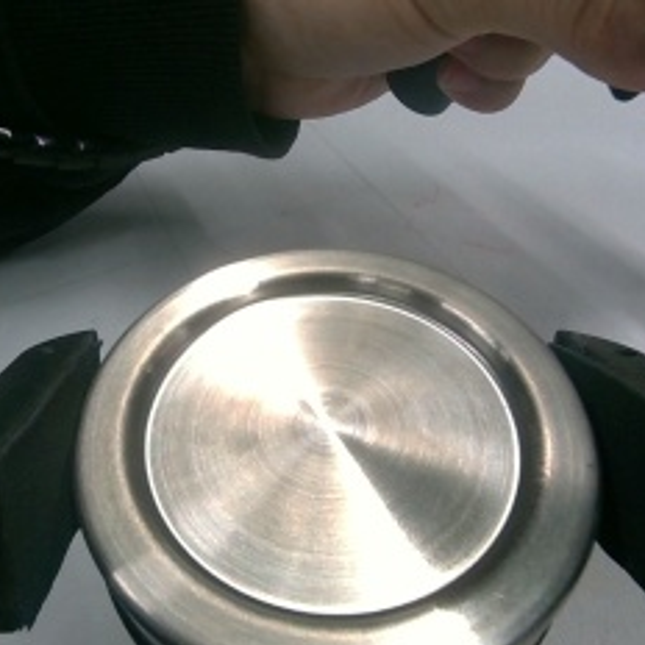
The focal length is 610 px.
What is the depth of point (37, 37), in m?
0.165
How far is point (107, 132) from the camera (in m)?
0.188
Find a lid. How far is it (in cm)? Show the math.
Pixel: (337, 471)
Opposite edges: (79, 458), (593, 458)
Span in the image = 593 - 79 = 514 px
Actual span: about 6.4 cm
Depth = focal length * actual span / span in the image = 610 * 6.4 / 514 = 7.6 cm
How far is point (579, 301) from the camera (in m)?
0.217
